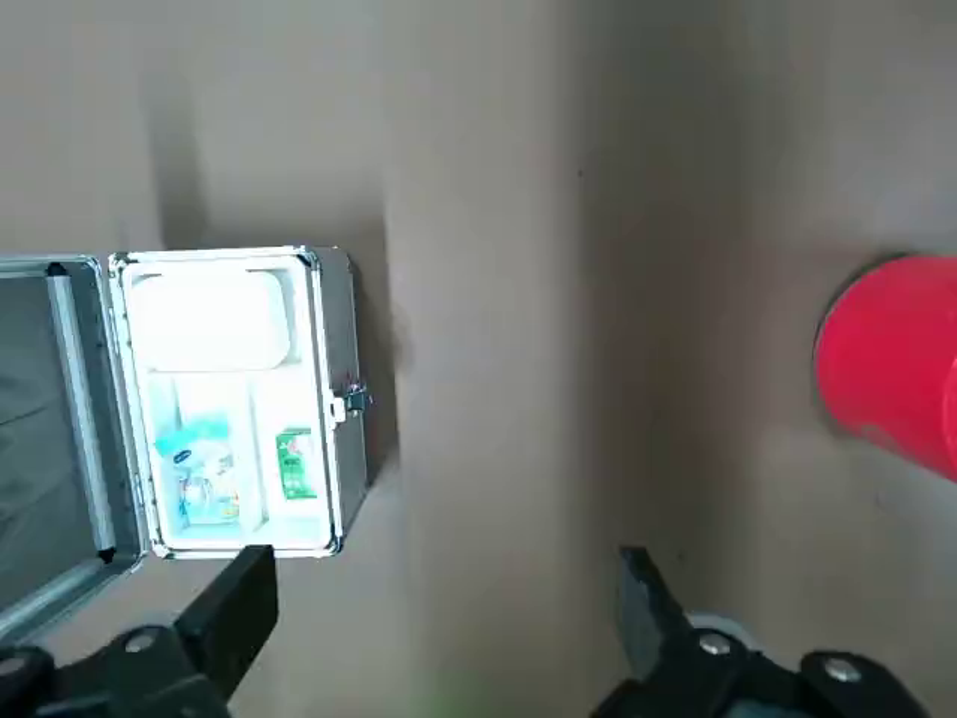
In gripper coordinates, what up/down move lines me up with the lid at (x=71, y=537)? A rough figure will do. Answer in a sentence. It's 0.12 m down in the gripper's frame.
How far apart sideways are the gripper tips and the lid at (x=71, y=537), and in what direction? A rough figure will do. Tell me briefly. Something like 0.31 m left.
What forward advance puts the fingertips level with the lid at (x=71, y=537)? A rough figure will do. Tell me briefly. Still 0.27 m.
